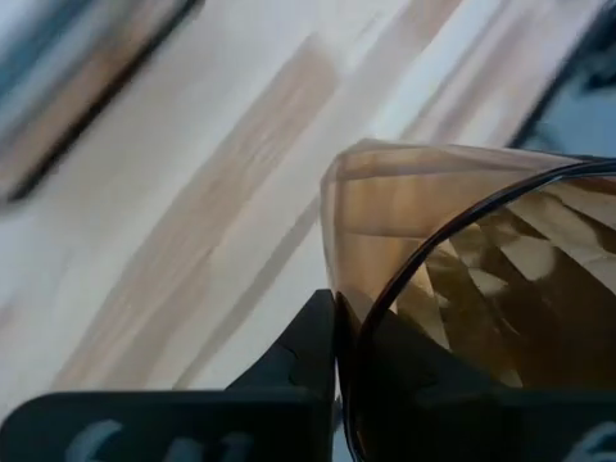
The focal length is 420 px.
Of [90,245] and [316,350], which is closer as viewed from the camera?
[316,350]

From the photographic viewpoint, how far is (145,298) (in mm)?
315

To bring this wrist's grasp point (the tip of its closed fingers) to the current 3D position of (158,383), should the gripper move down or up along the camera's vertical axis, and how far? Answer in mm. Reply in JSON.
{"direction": "down", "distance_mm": 102}

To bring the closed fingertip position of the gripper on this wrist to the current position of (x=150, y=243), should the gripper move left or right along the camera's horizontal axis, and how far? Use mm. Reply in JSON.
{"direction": "left", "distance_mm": 127}

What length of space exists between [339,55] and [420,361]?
0.341 meters

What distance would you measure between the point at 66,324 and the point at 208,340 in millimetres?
107

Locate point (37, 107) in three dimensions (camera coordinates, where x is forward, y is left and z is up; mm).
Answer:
(270, 179, 82)

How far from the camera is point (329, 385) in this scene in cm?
6.1

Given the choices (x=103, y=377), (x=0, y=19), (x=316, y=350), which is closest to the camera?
(x=316, y=350)

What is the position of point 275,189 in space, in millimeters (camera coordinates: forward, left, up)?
(350, 28, 35)

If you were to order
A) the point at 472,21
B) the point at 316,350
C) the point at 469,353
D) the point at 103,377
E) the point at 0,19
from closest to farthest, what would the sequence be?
the point at 316,350
the point at 469,353
the point at 0,19
the point at 103,377
the point at 472,21

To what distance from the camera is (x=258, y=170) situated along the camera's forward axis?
34.1 cm

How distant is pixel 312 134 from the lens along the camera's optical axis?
0.359 m

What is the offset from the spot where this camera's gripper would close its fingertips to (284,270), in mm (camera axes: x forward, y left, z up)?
(254, 29, -14)

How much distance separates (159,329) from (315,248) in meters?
0.146

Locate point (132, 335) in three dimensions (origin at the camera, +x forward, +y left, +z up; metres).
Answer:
(0.316, 0.135, -0.081)

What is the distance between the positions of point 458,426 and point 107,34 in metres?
0.325

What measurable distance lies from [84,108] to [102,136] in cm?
2.1

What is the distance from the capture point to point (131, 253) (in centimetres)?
30.7

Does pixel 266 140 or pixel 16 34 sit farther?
pixel 266 140

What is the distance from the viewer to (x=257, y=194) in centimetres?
34.3

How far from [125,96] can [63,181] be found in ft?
0.240

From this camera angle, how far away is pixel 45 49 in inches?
10.54

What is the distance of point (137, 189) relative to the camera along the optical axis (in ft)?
0.994

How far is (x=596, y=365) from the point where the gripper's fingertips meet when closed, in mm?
78

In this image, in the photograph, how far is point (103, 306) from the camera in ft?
0.994
